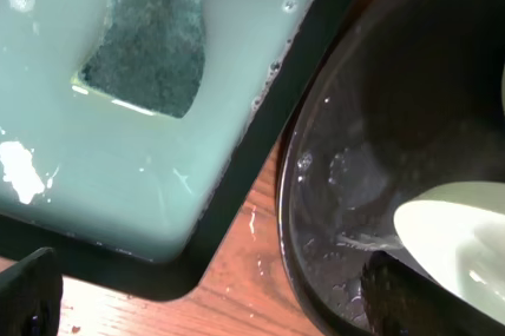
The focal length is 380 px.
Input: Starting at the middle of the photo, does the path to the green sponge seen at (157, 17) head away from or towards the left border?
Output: Towards.
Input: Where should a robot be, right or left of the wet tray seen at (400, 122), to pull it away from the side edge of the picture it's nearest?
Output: Left.
